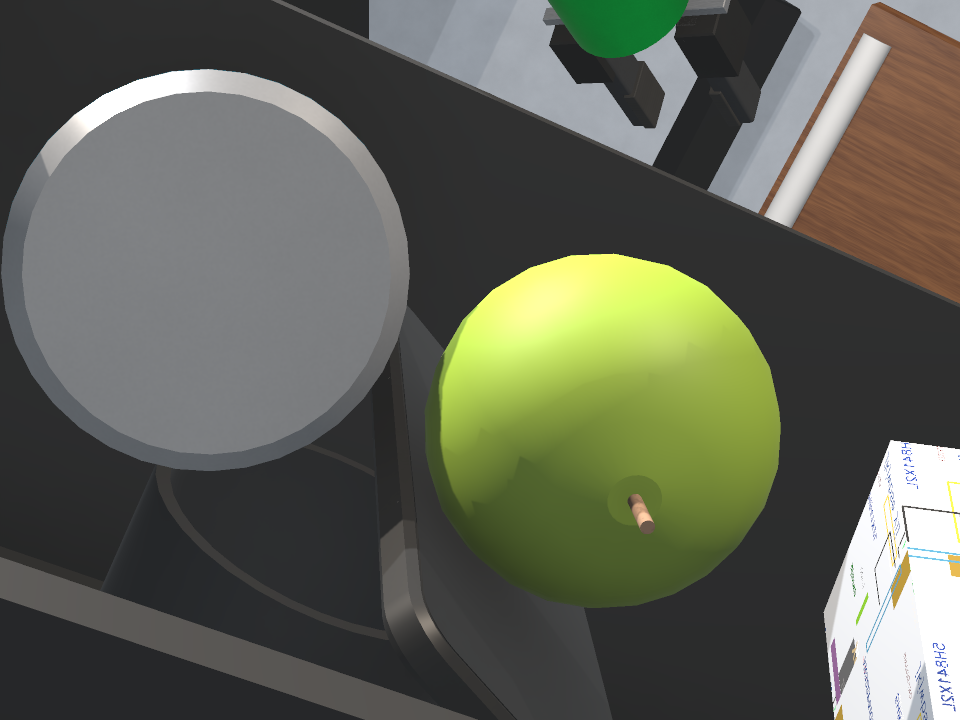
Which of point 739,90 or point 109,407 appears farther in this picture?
point 739,90

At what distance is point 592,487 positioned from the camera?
27.7 cm

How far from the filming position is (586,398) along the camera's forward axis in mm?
275

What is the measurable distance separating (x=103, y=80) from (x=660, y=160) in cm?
227.1

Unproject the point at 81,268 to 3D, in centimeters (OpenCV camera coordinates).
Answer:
(-7.1, -1.6, 29.3)

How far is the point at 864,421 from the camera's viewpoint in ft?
1.51

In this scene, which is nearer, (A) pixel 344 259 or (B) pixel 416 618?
(B) pixel 416 618

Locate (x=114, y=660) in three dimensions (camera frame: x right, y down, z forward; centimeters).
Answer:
(-2.9, 2.3, 12.8)

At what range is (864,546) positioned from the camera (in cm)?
38.9

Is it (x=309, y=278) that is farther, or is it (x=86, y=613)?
(x=309, y=278)

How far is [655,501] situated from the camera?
278 millimetres

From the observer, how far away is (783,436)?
46.0 cm

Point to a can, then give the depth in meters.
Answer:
(205,270), 0.297 meters

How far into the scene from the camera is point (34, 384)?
0.43 metres

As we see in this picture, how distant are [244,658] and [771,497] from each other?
350 millimetres

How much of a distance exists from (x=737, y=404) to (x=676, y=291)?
0.02 metres

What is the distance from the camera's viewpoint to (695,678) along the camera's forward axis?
48.8 centimetres

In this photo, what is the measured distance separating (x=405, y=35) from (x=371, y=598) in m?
2.60
